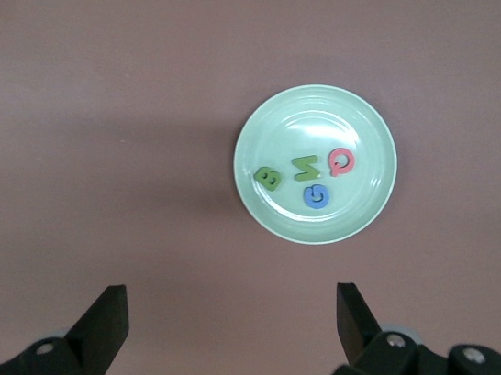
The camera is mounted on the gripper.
I need the approach-axis distance from the fingertips to the green plate seen at (315, 163). Answer in millimeters. Tell me briefly.
About 294 millimeters along the axis.

Where do I need to move, side to side and up and down, to be pointing at the green plate seen at (315, 163) (millimeters)? Answer in a sentence.
Move 90 millimeters to the right and 21 millimeters up to align with the green plate seen at (315, 163).

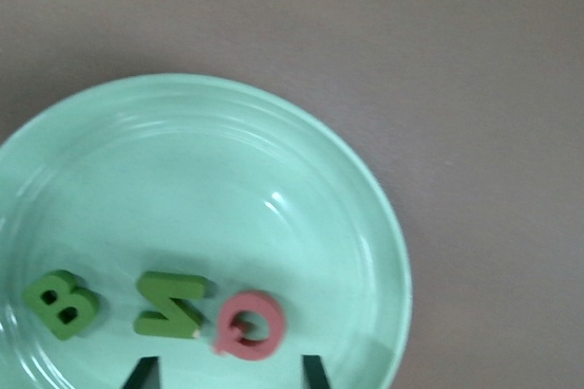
I need the approach-axis distance from the fingertips to the green plate seen at (181, 173). Answer in millimeters. Tell me briefly.
About 25 millimeters along the axis.

Where do I need to move, side to side and up and down, to be pointing at the green plate seen at (181, 173) (millimeters)? Answer in a sentence.
Move 22 millimeters to the left and 80 millimeters up to align with the green plate seen at (181, 173).

